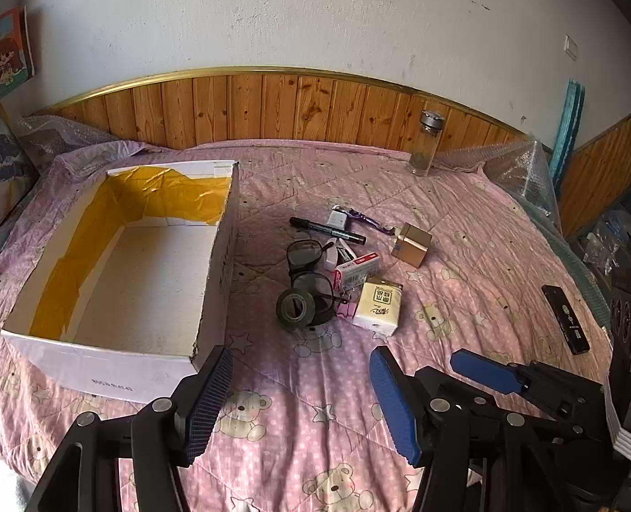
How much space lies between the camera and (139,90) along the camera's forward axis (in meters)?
0.543

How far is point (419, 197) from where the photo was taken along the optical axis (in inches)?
24.52

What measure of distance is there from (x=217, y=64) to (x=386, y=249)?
0.618 metres

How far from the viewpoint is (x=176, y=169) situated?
1.197 ft

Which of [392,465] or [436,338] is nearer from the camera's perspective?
[392,465]

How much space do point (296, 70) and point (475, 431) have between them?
768 millimetres

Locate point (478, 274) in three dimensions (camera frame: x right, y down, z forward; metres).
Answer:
(0.302, 0.028, 0.447)

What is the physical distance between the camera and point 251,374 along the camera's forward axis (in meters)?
0.274

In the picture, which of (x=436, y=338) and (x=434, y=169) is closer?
(x=436, y=338)

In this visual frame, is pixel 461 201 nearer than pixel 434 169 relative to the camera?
Yes

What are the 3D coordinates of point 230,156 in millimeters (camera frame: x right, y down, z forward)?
(-215, -260, 661)

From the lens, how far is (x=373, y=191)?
0.603m

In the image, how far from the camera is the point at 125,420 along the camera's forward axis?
0.189ft

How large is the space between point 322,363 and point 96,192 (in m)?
0.411

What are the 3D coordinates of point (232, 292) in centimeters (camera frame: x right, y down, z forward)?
(-11.0, 4.8, 35.4)

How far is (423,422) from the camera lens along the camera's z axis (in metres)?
0.064

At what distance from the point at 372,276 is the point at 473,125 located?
2.375ft

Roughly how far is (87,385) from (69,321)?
5.20 inches

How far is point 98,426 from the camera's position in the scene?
50 millimetres

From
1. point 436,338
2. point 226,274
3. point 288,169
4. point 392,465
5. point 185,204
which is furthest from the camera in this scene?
point 288,169

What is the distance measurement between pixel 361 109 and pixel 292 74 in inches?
8.44

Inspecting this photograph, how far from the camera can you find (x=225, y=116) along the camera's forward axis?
661 millimetres

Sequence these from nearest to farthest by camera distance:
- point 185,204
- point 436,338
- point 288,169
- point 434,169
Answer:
point 436,338, point 185,204, point 288,169, point 434,169
